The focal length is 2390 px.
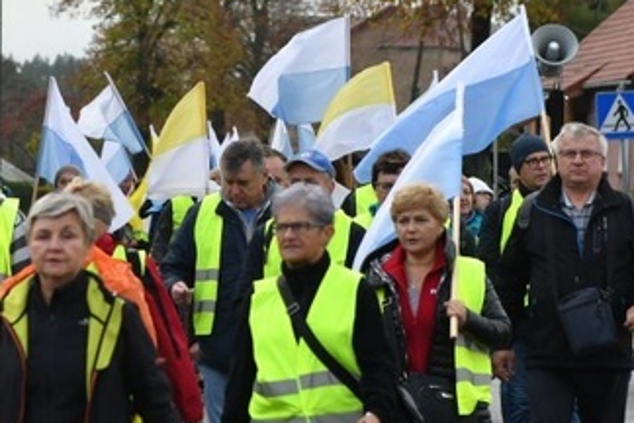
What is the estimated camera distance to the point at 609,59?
6612 cm

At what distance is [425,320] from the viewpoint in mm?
9365

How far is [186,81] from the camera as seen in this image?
7178cm

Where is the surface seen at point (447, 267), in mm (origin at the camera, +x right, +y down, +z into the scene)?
(504, 217, 9339)

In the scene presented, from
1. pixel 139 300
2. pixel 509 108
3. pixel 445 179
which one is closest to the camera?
pixel 139 300

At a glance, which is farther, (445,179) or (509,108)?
(509,108)

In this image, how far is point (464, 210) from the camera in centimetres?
1455

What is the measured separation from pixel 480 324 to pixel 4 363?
8.58ft

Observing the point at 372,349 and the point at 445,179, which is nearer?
the point at 372,349

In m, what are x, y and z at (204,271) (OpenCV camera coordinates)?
(-0.51, 0.27, 10.85)

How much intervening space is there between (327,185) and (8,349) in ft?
15.1

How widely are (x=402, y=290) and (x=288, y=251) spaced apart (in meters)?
1.55

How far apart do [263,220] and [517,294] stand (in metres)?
1.18

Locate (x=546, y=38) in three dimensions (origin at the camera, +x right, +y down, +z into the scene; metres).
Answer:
(2.40, -1.81, 25.27)

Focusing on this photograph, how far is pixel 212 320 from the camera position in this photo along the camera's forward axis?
10.9 metres

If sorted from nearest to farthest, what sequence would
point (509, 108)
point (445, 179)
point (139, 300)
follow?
point (139, 300)
point (445, 179)
point (509, 108)

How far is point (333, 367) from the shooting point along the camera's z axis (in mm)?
7924

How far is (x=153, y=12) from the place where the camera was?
7204 centimetres

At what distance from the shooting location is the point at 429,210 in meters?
9.18

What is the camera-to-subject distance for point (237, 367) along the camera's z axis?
26.5 ft

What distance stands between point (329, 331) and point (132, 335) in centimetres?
96

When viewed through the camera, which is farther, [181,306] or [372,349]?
[181,306]

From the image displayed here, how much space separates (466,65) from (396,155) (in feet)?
1.90
